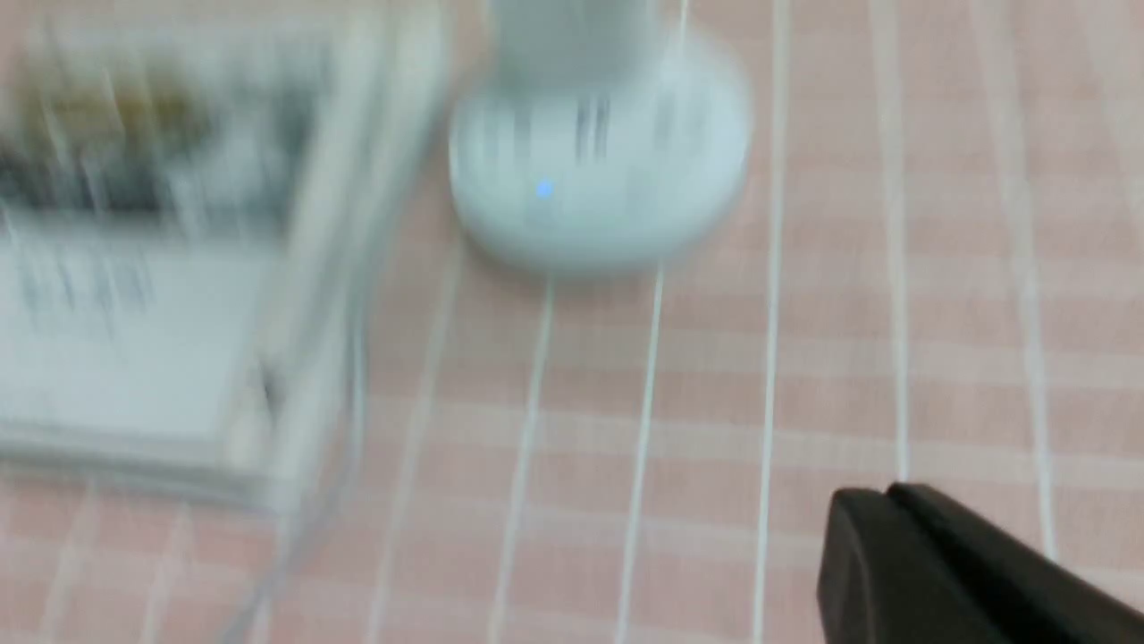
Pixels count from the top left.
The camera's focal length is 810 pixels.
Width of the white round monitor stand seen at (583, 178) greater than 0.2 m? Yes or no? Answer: No.
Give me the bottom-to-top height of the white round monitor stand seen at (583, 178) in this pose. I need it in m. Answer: 0.028
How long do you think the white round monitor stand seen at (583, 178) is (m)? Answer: 0.129
